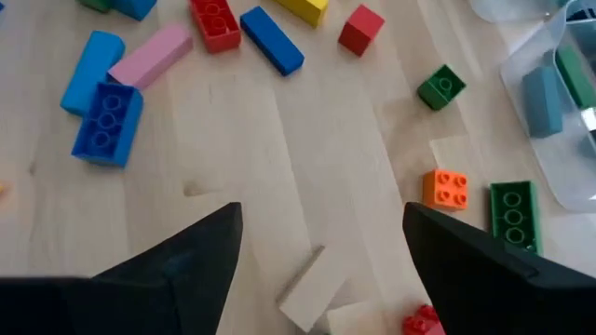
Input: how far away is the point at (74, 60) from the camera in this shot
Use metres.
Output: 0.267 metres, roughly.
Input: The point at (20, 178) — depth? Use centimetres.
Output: I'd estimate 23.6 centimetres.
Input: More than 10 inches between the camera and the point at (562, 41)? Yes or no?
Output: yes
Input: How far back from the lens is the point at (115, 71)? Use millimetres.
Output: 256 millimetres.
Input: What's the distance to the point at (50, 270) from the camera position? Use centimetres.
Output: Roughly 22.2 centimetres.
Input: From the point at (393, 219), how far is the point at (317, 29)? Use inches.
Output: roughly 8.1 inches
